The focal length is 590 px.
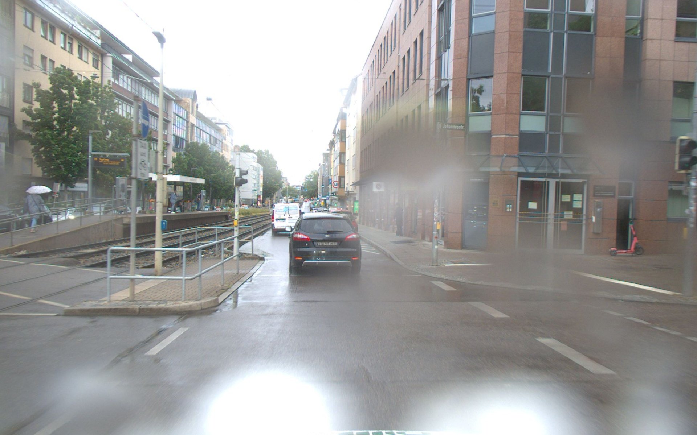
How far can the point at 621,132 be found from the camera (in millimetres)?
20297

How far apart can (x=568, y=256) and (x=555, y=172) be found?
309cm

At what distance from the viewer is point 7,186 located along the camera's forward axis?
41841mm

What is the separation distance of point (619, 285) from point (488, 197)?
892 centimetres

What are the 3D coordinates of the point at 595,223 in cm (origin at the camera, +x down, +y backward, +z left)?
(30, -2013, -831)

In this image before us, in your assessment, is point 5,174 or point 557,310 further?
point 5,174

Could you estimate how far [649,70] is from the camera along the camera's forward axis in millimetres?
20208

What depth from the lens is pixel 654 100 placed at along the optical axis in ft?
66.4

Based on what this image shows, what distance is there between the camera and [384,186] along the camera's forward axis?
39163mm

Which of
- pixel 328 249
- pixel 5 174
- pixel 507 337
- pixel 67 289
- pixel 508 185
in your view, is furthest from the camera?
pixel 5 174

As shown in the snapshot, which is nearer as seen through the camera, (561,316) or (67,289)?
(561,316)

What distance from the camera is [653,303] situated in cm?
985

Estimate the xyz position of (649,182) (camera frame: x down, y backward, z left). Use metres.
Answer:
(-1.05, -20.31, -10.23)

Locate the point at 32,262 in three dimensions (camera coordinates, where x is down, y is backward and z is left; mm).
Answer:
(1272, -15951, 8758)

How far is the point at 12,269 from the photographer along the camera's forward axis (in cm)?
1416

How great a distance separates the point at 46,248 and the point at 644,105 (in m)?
22.0

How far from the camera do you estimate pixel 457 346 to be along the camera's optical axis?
22.2 ft

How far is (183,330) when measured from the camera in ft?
24.7

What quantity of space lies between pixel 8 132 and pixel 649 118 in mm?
41934

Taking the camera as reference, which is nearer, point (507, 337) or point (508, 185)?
point (507, 337)

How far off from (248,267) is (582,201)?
11838mm

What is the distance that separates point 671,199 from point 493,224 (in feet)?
21.8

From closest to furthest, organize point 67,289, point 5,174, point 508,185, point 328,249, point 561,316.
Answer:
point 561,316 < point 67,289 < point 328,249 < point 508,185 < point 5,174
